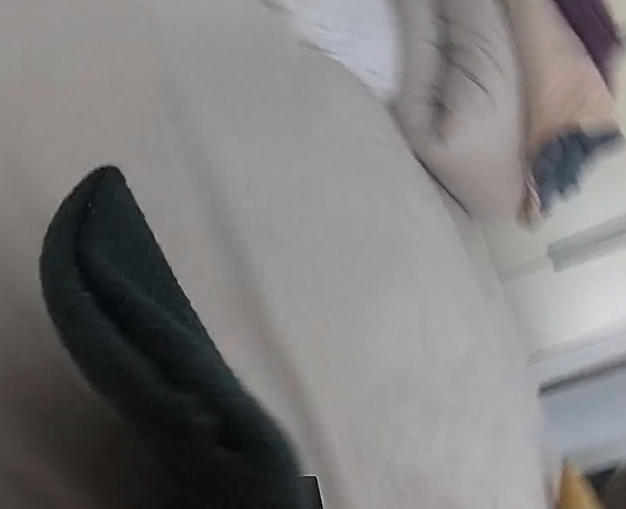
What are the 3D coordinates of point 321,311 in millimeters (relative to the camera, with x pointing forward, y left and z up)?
(360, -6, -40)

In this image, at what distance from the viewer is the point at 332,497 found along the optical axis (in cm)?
27.2

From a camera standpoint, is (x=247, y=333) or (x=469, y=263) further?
(x=469, y=263)

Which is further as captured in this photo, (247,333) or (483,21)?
(483,21)

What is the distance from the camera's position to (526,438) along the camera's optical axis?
0.96 m

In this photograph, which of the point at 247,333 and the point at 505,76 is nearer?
the point at 247,333

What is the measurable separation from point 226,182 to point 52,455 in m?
0.21

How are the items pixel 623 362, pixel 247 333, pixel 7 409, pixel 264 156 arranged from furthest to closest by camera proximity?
pixel 623 362 → pixel 264 156 → pixel 247 333 → pixel 7 409

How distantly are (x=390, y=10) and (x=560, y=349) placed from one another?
188.5cm

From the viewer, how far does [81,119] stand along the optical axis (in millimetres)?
228

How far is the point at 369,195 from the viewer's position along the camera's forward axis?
58.7cm

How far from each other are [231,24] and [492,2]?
2.420ft

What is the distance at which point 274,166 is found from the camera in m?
0.39

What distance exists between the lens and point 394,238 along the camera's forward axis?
0.61m

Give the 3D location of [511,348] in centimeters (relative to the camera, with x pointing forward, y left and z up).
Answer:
(116.5, -48.3, -20.9)

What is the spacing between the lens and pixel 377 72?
894 mm

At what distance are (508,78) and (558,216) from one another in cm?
146.1

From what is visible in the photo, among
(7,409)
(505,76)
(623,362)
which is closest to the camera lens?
(7,409)

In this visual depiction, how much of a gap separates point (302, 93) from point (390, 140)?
31.9cm

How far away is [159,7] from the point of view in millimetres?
352

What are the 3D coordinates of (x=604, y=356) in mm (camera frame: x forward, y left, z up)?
(2600, -1704, -498)

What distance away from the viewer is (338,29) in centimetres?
77.5

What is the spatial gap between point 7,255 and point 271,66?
39.3cm
